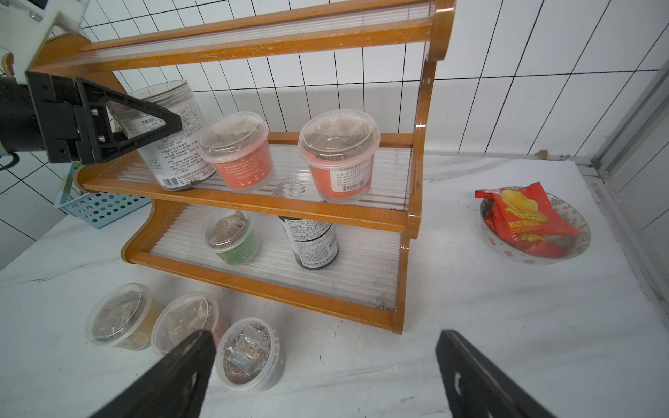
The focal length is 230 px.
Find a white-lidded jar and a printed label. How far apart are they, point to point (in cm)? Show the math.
White-lidded jar: at (340, 137), depth ≈ 22.5 cm
Printed label: at (349, 179), depth ≈ 22.5 cm
Gap across the image ≈ 3.9 cm
Depth gap = 22.5 − 22.5 = 0.0 cm
Distance = √(gap across the image² + depth gap²) = √(3.9² + 0.0²) = 3.9 cm
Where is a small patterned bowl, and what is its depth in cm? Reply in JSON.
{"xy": [577, 244], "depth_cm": 29.0}
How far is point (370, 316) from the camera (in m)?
0.307
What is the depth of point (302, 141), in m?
0.230
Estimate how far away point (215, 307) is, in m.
0.306
